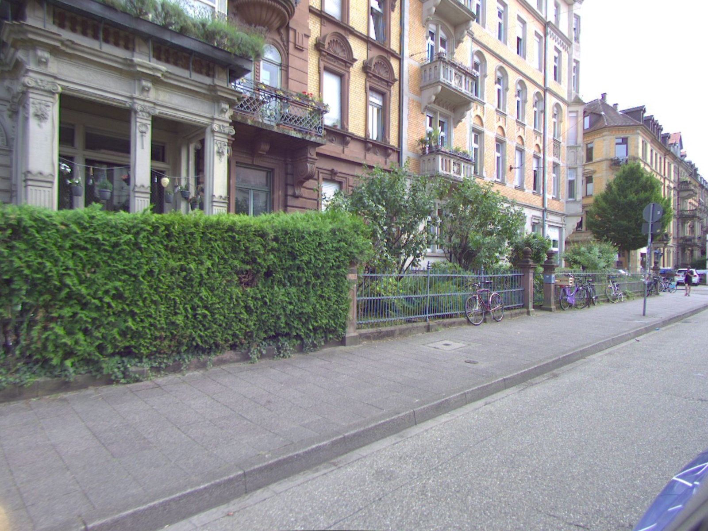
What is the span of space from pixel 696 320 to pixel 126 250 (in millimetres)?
16404

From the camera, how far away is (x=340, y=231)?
7199 mm

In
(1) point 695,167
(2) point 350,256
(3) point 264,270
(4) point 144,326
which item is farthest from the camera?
(1) point 695,167

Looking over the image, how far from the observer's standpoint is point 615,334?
972 centimetres

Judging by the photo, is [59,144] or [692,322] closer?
[59,144]

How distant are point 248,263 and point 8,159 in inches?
258

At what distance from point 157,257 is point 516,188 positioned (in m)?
24.0

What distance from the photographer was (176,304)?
5.37 m

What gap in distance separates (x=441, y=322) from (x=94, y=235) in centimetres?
690

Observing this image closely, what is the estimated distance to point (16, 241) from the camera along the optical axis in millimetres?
4243

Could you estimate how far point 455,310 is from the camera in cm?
1011

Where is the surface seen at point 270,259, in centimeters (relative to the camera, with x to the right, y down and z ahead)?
(-120, -9, 623)

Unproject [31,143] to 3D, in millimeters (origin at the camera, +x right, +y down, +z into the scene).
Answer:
(-5697, -2079, 7486)

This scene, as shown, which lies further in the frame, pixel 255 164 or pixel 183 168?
pixel 255 164

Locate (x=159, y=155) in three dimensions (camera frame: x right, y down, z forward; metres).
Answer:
(-5.29, -2.88, 11.71)

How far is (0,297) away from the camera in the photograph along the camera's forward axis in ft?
14.0

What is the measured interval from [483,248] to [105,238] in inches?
395

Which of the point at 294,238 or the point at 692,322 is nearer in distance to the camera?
the point at 294,238

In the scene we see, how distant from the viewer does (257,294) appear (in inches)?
242

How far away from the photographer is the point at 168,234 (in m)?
5.26

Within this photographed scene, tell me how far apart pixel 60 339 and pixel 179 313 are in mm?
1280

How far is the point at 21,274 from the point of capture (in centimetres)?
424

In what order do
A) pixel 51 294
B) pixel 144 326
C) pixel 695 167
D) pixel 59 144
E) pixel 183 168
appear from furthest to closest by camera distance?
pixel 695 167, pixel 183 168, pixel 59 144, pixel 144 326, pixel 51 294
